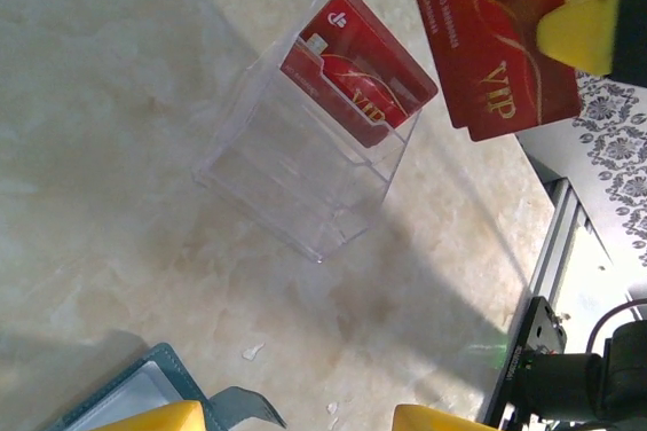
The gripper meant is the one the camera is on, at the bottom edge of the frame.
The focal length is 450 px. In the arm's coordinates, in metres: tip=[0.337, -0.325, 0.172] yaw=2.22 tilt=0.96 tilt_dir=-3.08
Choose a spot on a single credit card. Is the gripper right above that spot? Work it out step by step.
Single credit card: pixel (497, 57)
Where the gripper would land: (96, 407)
Gap right in the image ≈ 0.132 m
Gap up in the image ≈ 0.169 m
Image right, in the arm's axes = (cos(yaw), sin(yaw)) = (cos(2.22), sin(2.22)) = (-0.605, 0.797)
Image up, in the arm's axes = (-sin(yaw), cos(yaw)) = (-0.797, -0.605)
Move = gap right × image right + gap up × image up = 0.132 × (-0.605, 0.797) + 0.169 × (-0.797, -0.605) = (-0.215, 0.003) m
New position = tip + move = (0.337, -0.325) + (-0.215, 0.003) = (0.122, -0.322) m
Distance to move = √((-0.215)² + 0.003²) = 0.215 m
Lined up (within 0.02 m)? 0.215 ≥ 0.02, so no
